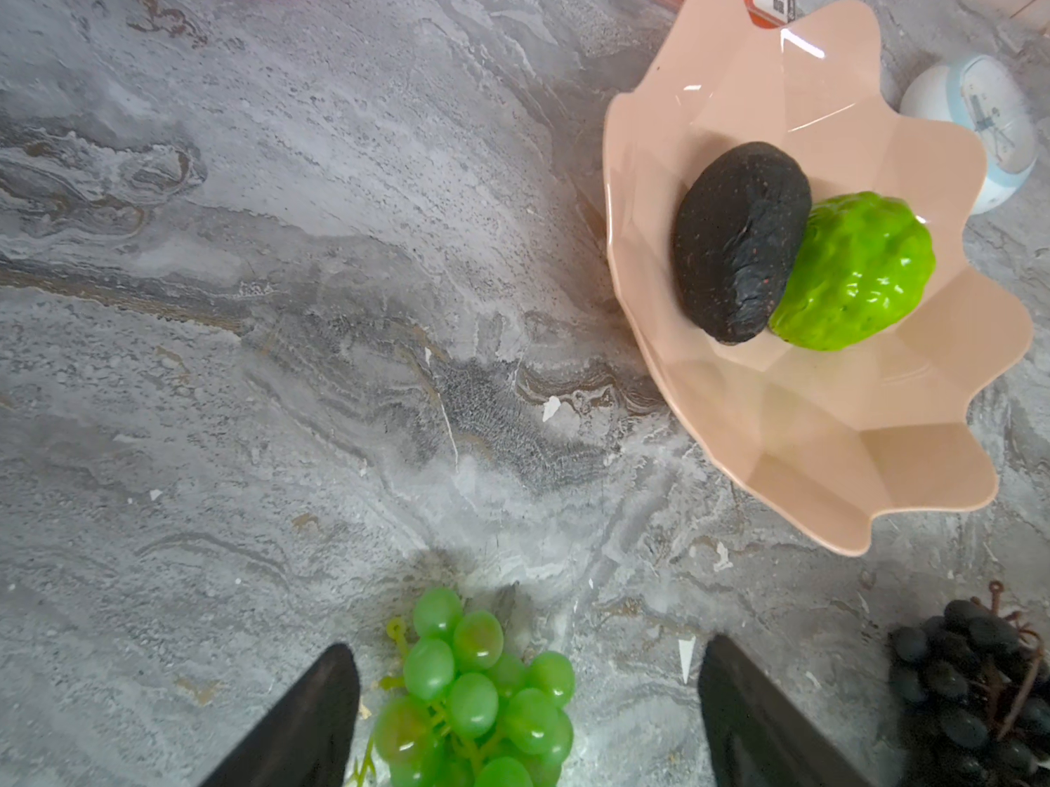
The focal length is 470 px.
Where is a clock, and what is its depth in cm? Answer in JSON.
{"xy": [965, 92], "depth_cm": 33.5}
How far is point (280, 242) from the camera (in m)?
0.199
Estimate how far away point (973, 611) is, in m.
0.259
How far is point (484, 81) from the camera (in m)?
0.242
